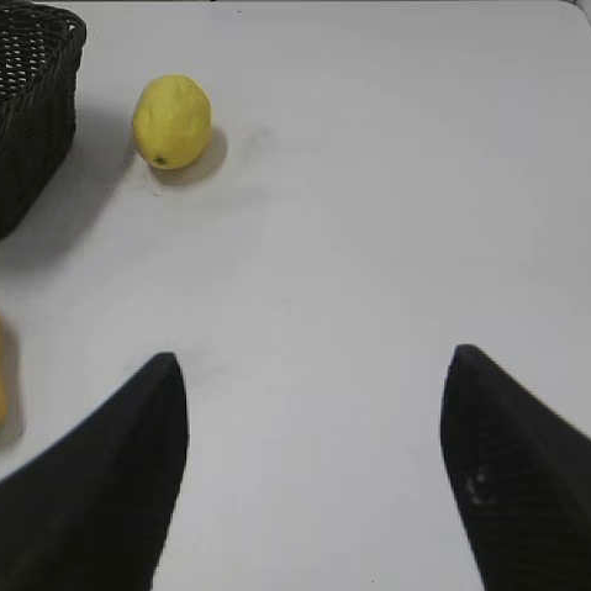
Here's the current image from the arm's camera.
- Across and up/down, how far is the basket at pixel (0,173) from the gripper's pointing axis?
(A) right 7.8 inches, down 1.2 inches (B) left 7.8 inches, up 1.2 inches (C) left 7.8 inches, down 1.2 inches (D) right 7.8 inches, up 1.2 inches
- C
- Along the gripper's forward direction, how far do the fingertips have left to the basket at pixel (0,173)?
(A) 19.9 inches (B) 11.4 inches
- B
